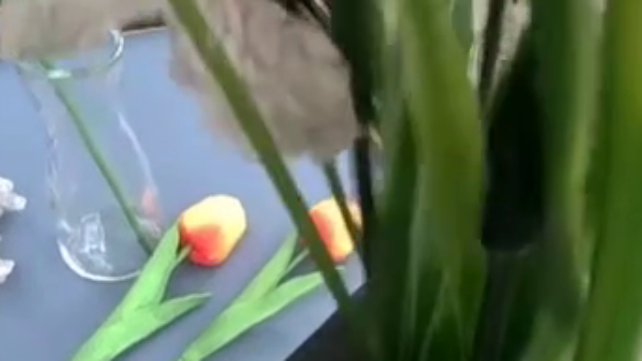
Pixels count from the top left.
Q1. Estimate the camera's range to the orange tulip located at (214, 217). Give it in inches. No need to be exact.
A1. 14 inches

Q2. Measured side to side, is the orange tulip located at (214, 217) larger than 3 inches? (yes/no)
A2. No

